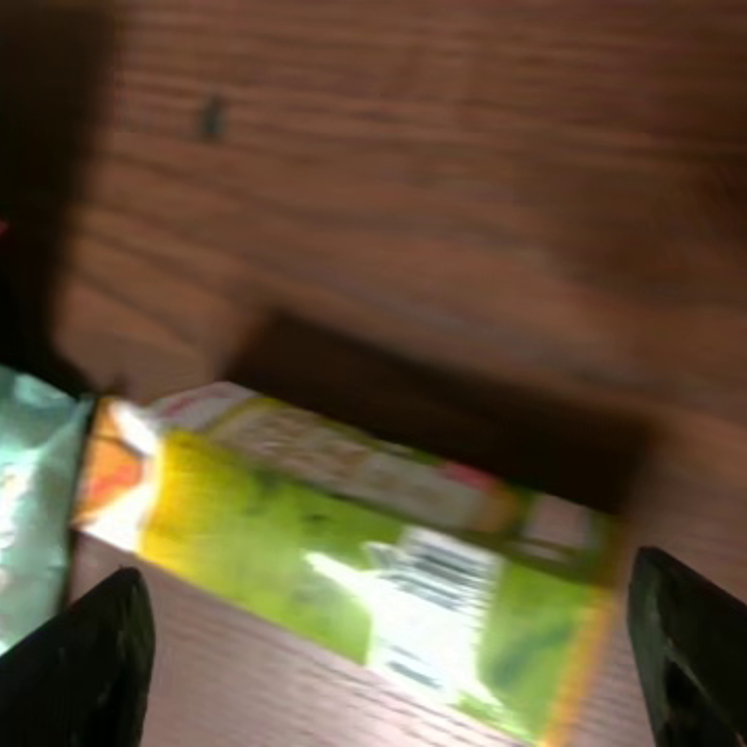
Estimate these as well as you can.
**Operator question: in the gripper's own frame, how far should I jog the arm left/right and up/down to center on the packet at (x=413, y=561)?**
0.9 cm to the right; 2.8 cm down.

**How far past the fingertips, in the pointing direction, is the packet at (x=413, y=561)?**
4.5 cm.

